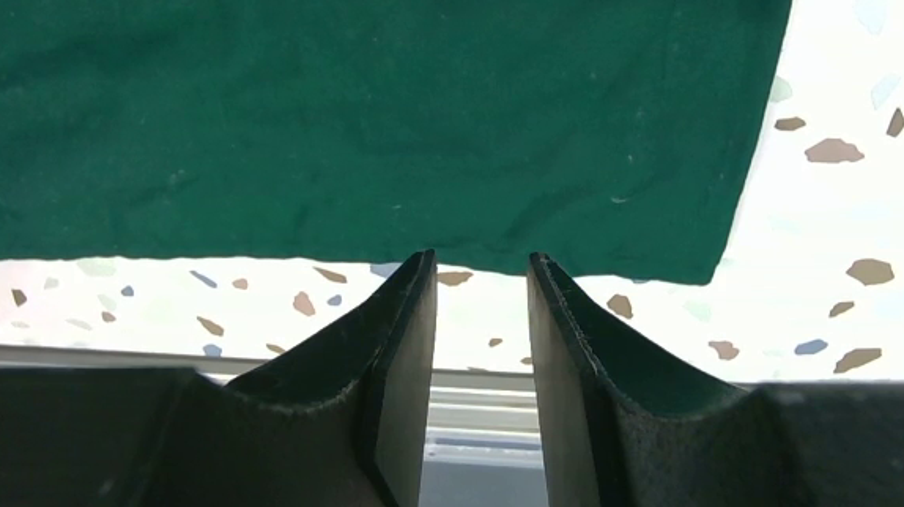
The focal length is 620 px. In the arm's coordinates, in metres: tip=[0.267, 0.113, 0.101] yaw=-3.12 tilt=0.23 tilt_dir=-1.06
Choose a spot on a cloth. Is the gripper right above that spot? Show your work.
Cloth: pixel (345, 32)
Going straight down, the gripper lands at: (511, 84)
Offset right in the image ≈ -0.058 m
Offset up in the image ≈ 0.018 m
Image right, in the arm's axes = (cos(yaw), sin(yaw)) = (cos(-3.12), sin(-3.12)) = (-1.000, -0.022)
Image up, in the arm's axes = (-sin(yaw), cos(yaw)) = (0.022, -1.000)
Move = offset right · image right + offset up · image up = -0.058 · (-1.000, -0.022) + 0.018 · (0.022, -1.000) = (0.058, -0.017) m
New position = tip + move = (0.267, 0.113) + (0.058, -0.017) = (0.325, 0.096) m
Length of the move = √(0.058² + (-0.017)²) = 0.060 m
Lined up (within 0.02 m)? 0.060 ≥ 0.02, so no
